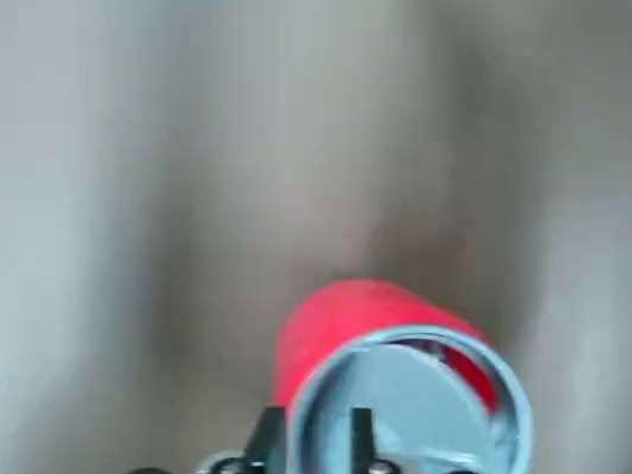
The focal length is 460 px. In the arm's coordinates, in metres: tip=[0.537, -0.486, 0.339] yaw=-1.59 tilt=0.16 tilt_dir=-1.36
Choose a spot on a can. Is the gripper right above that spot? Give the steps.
Can: at (355, 322)
Going straight down, the gripper lands at: (292, 301)
Error right in the picture ≈ 0.041 m
Error up in the picture ≈ 0.005 m, after correcting for the viewing angle (in raw pixels, the point is below the landing spot)
Picture right, in the arm's axes = (cos(yaw), sin(yaw)) = (cos(-1.59), sin(-1.59)) = (-0.019, -1.000)
Picture up, in the arm's axes = (-sin(yaw), cos(yaw)) = (1.000, -0.019)
Move = error right × picture right + error up × picture up = 0.041 × (-0.019, -1.000) + 0.005 × (1.000, -0.019) = (0.004, -0.041) m
Target = tip + move = (0.537, -0.486) + (0.004, -0.041) = (0.541, -0.527) m
Distance to move = √(0.004² + (-0.041)²) = 0.041 m
Lined up (within 0.02 m)? 0.041 ≥ 0.02, so no
